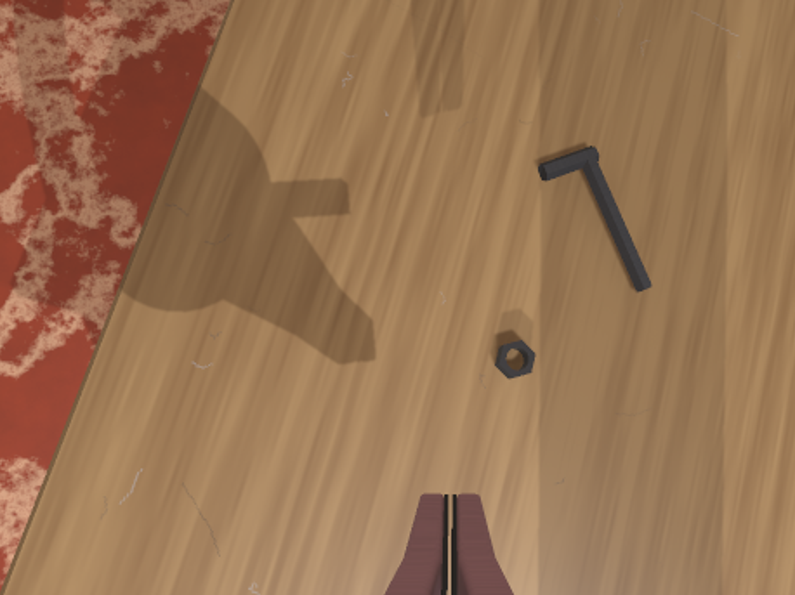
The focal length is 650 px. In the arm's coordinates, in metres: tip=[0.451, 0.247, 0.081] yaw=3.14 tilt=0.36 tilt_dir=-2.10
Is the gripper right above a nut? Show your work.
Nut: pixel (523, 351)
Spot straight below the gripper: (411, 485)
Offset right in the image ≈ 0.041 m
Offset up in the image ≈ 0.049 m
Image right, in the arm's axes = (cos(yaw), sin(yaw)) = (cos(3.14), sin(3.14)) = (-1.000, 0.002)
Image up, in the arm's axes = (-sin(yaw), cos(yaw)) = (-0.002, -1.000)
Move = offset right × image right + offset up × image up = 0.041 × (-1.000, 0.002) + 0.049 × (-0.002, -1.000) = (-0.041, -0.049) m
Goal = tip + move = (0.451, 0.247) + (-0.041, -0.049) = (0.410, 0.198) m
Distance to move = √((-0.041)² + (-0.049)²) = 0.064 m
Lined up (within 0.02 m)? 0.064 ≥ 0.02, so no
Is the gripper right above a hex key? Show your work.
Hex key: pixel (604, 203)
Spot straight below the gripper: (411, 485)
Offset right in the image ≈ 0.075 m
Offset up in the image ≈ 0.109 m
Image right, in the arm's axes = (cos(yaw), sin(yaw)) = (cos(3.14), sin(3.14)) = (-1.000, 0.002)
Image up, in the arm's axes = (-sin(yaw), cos(yaw)) = (-0.002, -1.000)
Move = offset right × image right + offset up × image up = 0.075 × (-1.000, 0.002) + 0.109 × (-0.002, -1.000) = (-0.075, -0.109) m
Goal = tip + move = (0.451, 0.247) + (-0.075, -0.109) = (0.376, 0.138) m
Distance to move = √((-0.075)² + (-0.109)²) = 0.132 m
Lined up (within 0.02 m)? 0.132 ≥ 0.02, so no
